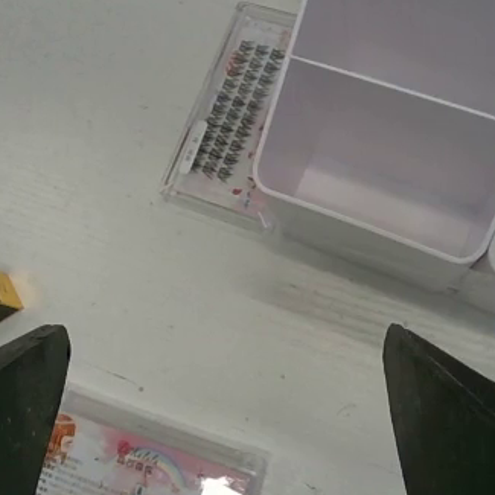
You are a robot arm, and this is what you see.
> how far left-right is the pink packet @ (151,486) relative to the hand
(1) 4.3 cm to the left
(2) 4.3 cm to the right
1
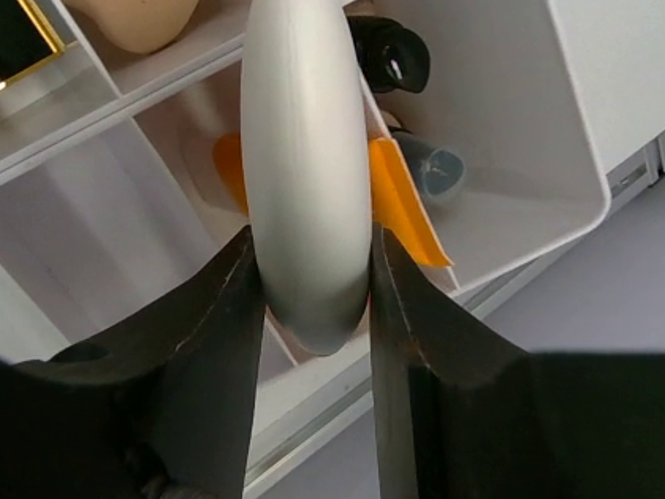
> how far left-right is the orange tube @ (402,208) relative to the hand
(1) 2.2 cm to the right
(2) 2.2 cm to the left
1
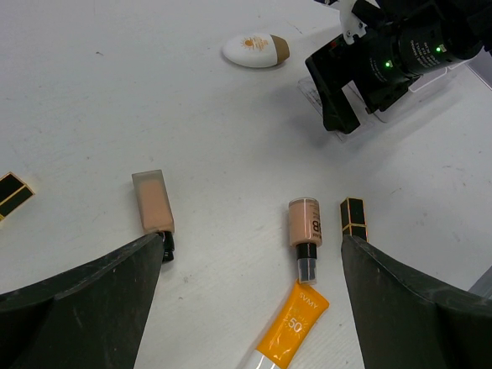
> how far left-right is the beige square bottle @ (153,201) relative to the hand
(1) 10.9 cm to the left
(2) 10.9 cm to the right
1
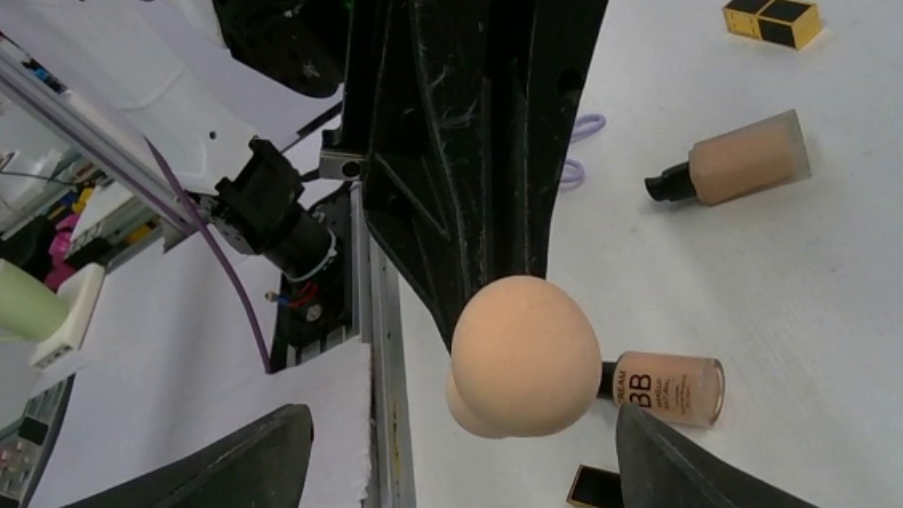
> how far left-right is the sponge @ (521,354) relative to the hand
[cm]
1.3 cm to the right
